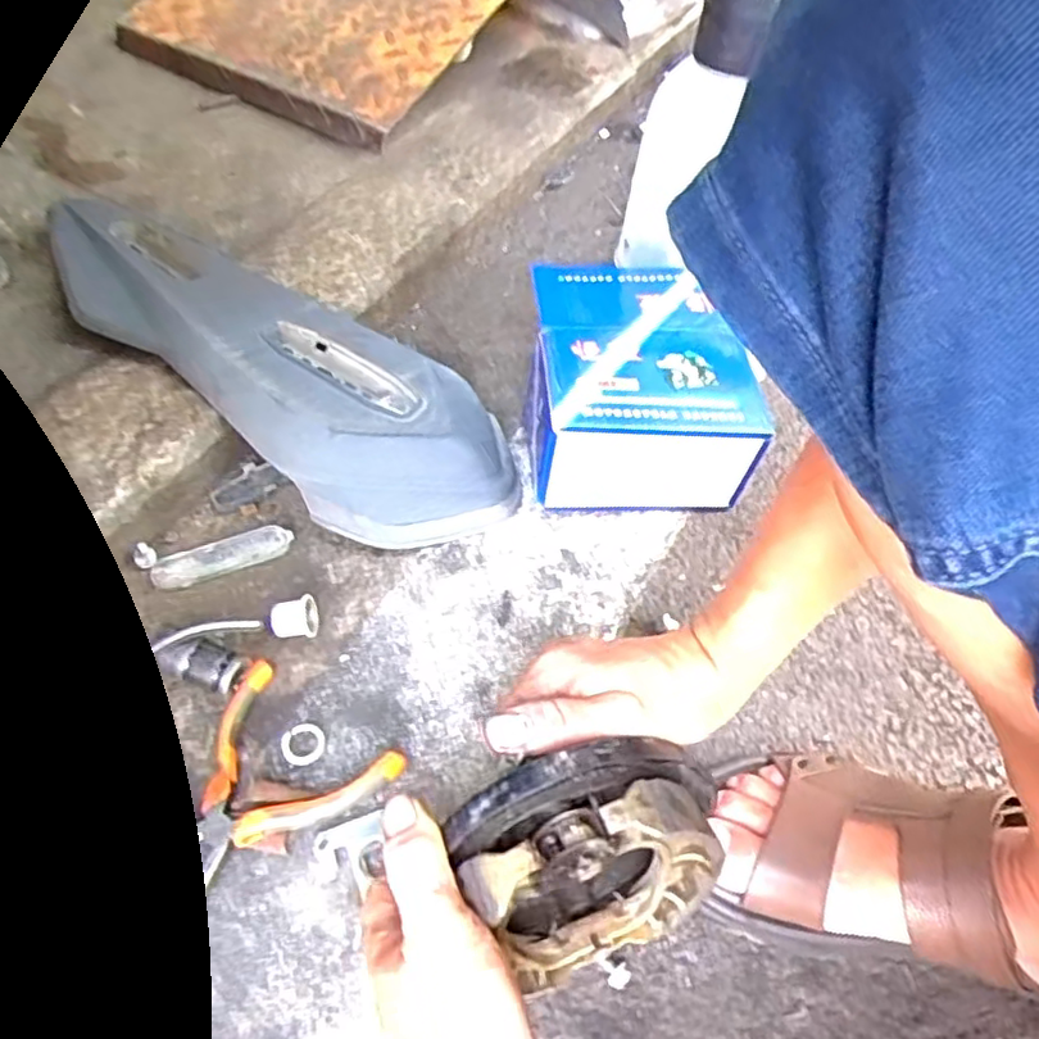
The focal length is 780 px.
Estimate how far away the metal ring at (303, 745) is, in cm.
46.7
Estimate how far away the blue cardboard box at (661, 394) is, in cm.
61.1
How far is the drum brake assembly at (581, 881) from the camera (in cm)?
35.9
